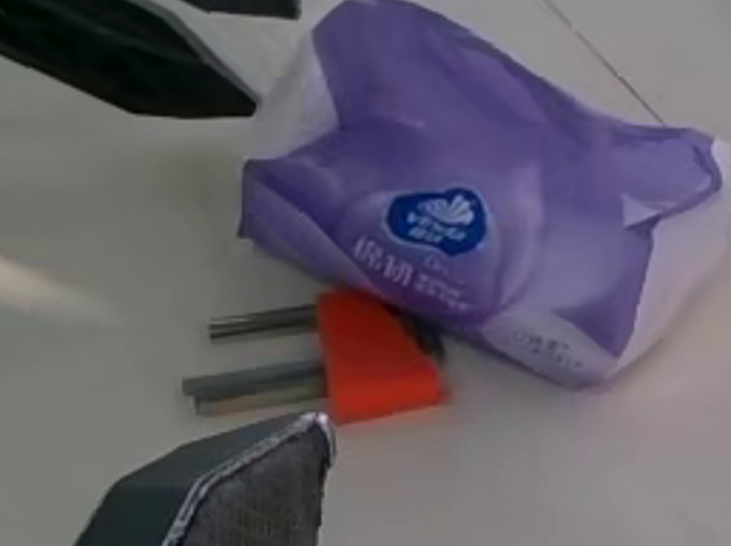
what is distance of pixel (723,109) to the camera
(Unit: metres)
Around 0.435 m.
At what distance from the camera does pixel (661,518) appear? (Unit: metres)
Pixel (661,518) sits about 0.269 m away.
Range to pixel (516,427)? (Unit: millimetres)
Estimated at 294 mm.
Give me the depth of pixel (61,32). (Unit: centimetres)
Close to 32.7 cm.
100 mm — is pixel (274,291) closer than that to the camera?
no
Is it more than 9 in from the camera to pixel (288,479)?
no
